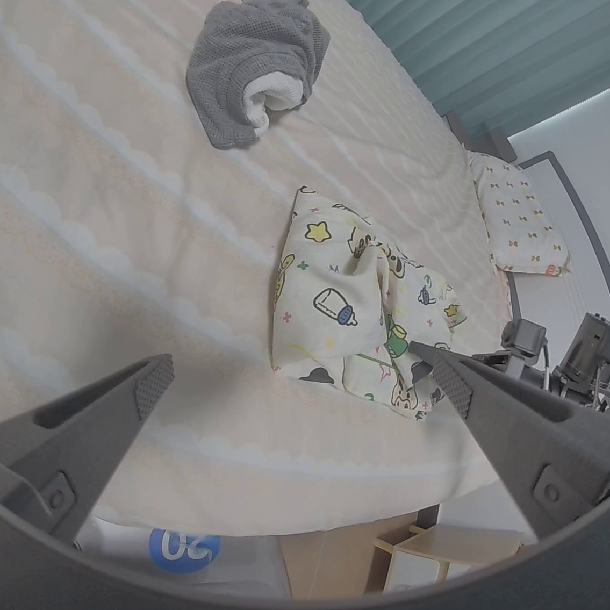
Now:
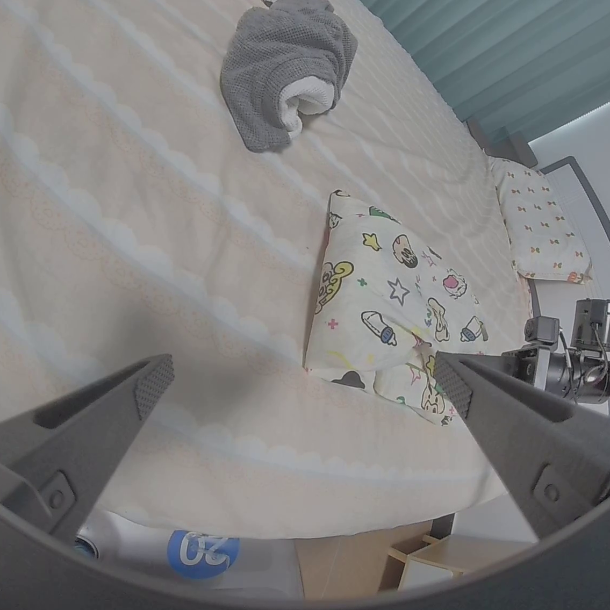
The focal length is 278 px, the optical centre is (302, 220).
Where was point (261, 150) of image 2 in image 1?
[227, 147]
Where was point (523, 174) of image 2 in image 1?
[501, 169]
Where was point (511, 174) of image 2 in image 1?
[490, 169]
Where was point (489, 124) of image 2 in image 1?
[469, 119]
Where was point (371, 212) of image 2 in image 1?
[335, 208]
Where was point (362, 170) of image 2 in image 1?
[334, 166]
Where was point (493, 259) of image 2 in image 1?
[470, 253]
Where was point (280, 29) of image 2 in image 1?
[247, 24]
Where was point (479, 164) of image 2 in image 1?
[458, 159]
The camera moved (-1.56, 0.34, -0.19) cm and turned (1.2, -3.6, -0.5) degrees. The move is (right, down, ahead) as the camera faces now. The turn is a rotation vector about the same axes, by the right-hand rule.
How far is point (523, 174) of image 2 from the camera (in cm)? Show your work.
Same point in image 1: (501, 169)
Lens distortion: too large to triangulate
Estimated depth ≈ 112.2 cm
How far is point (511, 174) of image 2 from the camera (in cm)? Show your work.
Same point in image 1: (490, 169)
Lens distortion: too large to triangulate
Estimated depth ≈ 111.2 cm
